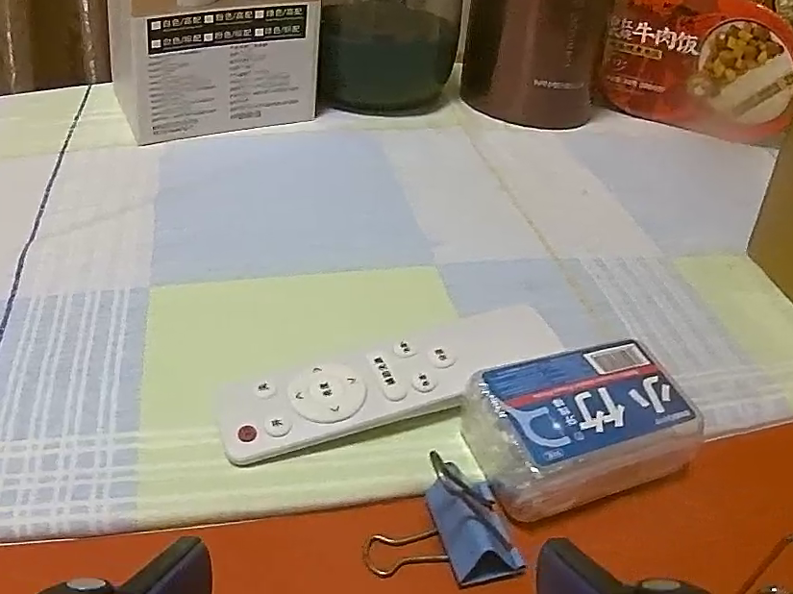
Q1. dist the blue binder clip located at 468,522 to the red snack pack located at 697,58?
(A) 32.6 inches
(B) 53.7 inches
(C) 12.0 inches
(D) 19.8 inches
A1. (D)

Q2. How much does the white remote measure along its longest side?
(A) 18.5 inches
(B) 5.7 inches
(C) 8.4 inches
(D) 12.5 inches
A2. (B)

Q3. Depth to the blue binder clip, please.
(A) 9.3 inches
(B) 19.4 inches
A3. (A)

